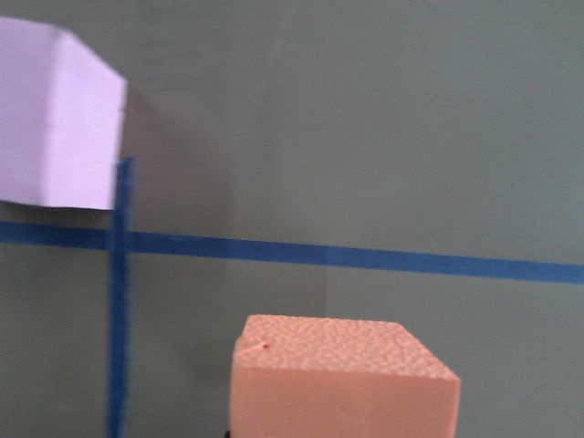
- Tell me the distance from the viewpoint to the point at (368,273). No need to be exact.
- 20 centimeters
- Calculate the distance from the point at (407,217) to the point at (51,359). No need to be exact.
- 18 centimeters
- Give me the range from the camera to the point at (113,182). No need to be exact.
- 20 centimeters
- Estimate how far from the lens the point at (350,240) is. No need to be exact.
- 20 centimeters
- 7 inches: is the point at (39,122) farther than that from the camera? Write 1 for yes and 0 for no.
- 0
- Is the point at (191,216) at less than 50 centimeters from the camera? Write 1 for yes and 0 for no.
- 1
